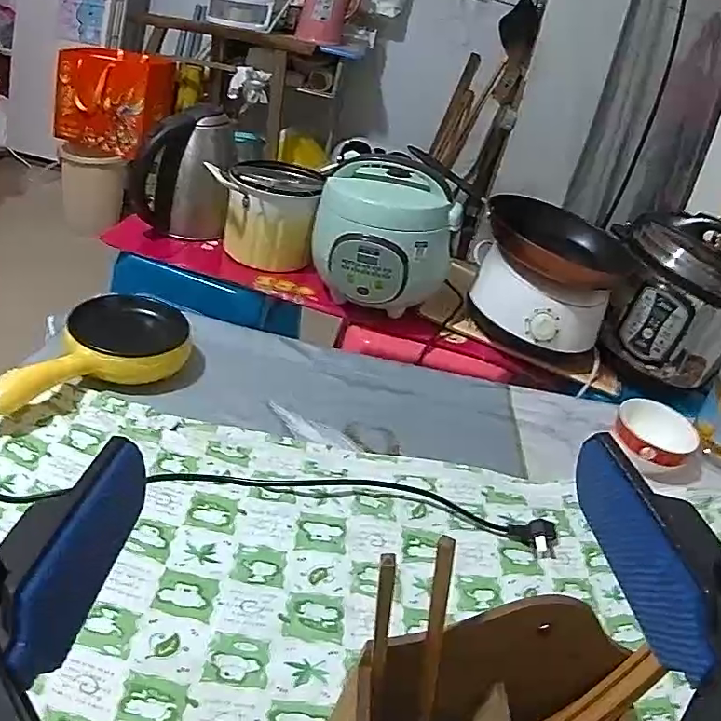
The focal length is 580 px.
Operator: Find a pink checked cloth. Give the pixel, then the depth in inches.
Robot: no pink checked cloth in this image
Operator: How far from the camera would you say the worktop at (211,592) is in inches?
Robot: 14.7
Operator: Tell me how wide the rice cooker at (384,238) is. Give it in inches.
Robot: 8.1
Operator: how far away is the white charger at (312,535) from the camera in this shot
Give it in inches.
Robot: no white charger in this image
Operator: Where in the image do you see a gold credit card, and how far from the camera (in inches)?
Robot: no gold credit card in view
